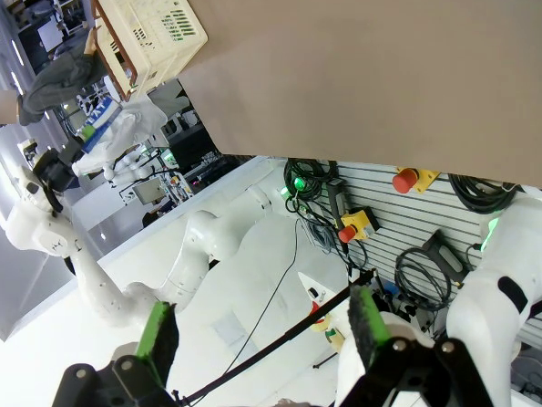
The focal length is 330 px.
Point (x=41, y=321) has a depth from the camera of 1.59 m.
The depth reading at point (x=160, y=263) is 1.87 m.
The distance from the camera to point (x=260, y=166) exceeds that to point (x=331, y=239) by 1.01 m.
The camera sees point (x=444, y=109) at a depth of 0.35 m.
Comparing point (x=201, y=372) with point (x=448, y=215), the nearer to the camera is point (x=448, y=215).
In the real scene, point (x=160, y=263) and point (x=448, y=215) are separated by 1.66 m, point to point.
